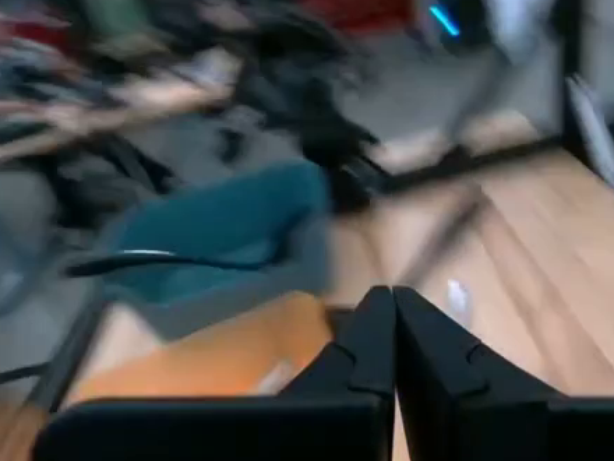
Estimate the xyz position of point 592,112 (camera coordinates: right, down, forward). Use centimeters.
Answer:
(39.9, -16.5, 59.2)

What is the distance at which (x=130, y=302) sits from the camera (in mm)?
508

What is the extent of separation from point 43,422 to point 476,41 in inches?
151.42

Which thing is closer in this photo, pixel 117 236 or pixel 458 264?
pixel 458 264

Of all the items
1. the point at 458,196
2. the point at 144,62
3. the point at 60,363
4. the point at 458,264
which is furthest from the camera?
the point at 144,62

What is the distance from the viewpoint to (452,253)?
0.55 meters

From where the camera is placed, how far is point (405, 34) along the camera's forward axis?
355.2 cm

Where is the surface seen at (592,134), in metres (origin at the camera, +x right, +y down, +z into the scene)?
(0.397, -0.134, 0.590)

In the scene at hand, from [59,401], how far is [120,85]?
81.55 inches

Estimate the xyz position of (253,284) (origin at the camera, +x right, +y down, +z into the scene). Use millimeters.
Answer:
(-57, 58, 498)

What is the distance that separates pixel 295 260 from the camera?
1.663ft

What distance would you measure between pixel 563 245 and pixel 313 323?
1.014 feet

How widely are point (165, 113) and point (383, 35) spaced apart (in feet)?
7.46

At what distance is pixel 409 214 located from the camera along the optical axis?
2.137 ft

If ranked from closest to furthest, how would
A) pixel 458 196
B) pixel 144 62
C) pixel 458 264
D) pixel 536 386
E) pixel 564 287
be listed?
1. pixel 536 386
2. pixel 564 287
3. pixel 458 264
4. pixel 458 196
5. pixel 144 62

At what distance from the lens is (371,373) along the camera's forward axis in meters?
0.06

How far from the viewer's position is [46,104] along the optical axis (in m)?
2.29

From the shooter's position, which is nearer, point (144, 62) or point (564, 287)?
point (564, 287)

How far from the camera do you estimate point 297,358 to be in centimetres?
48.5

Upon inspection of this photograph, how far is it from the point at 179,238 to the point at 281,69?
293mm

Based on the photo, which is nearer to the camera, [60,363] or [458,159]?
[60,363]

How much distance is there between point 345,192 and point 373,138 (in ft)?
0.63

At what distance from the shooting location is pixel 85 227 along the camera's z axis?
2879 millimetres
